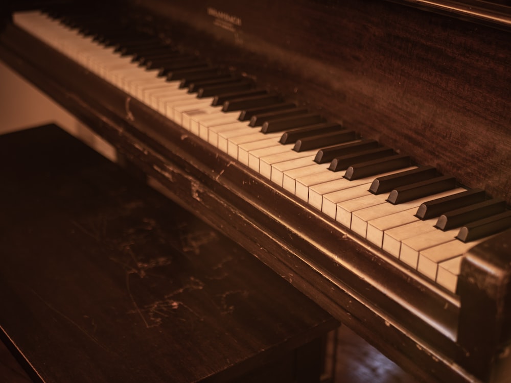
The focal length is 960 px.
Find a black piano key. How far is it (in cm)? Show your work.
Location: (470, 214)
Endpoints: (435, 225), (505, 202)
Span in pixels = √((505 − 435)² + (225 − 202)²) = 74 px
Actual span ≈ 6.9 cm
Distance = focal length × actual span ÷ span in pixels = 960 × 6.9 ÷ 74 = 89.5 cm
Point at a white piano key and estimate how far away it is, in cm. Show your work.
Location: (390, 210)
Endpoints: (352, 222), (464, 189)
Span in pixels = √((464 − 352)² + (222 − 189)²) = 117 px
Actual span ≈ 11.2 cm
Distance = focal length × actual span ÷ span in pixels = 960 × 11.2 ÷ 117 = 91.9 cm
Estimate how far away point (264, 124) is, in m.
1.107
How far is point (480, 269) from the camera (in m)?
0.780
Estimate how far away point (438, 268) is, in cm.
83.7
